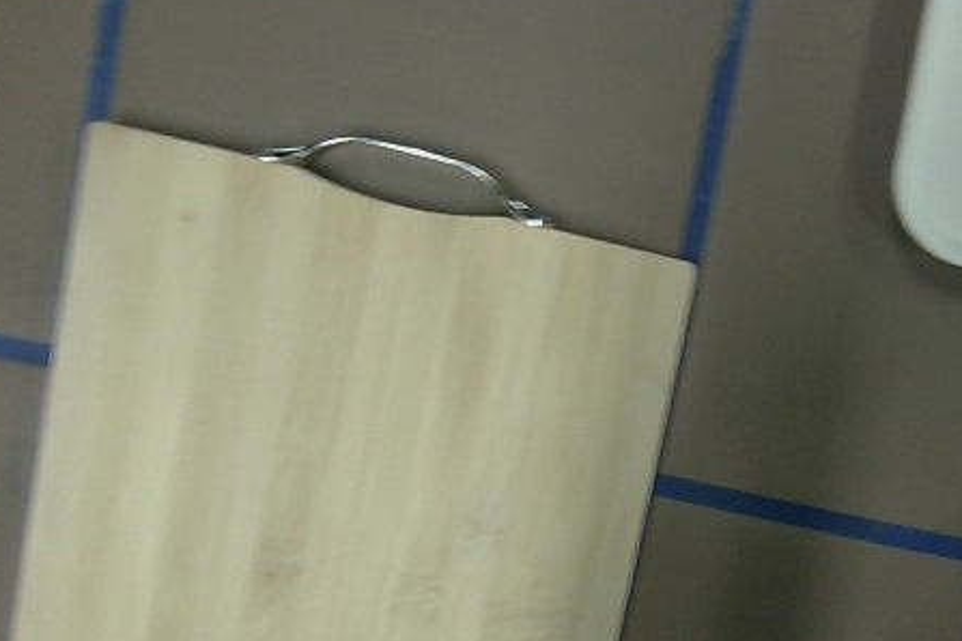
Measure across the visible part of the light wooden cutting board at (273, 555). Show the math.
True span ≈ 24.6 cm
Opposite edges: (32, 506), (619, 626)
Span in pixels = √((619 - 32)² + (626 - 506)²) = 599 px
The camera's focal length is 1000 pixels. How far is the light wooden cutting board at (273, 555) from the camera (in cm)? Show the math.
Depth = focal length × true span / span in pixels = 1000 × 24.6 / 599 = 41.1 cm
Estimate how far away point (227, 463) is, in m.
0.408
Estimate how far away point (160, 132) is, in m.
0.400
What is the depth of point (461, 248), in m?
0.404
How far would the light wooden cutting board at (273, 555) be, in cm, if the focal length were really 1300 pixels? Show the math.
Depth = focal length × true span / span in pixels = 1300 × 24.6 / 599 = 53.4 cm
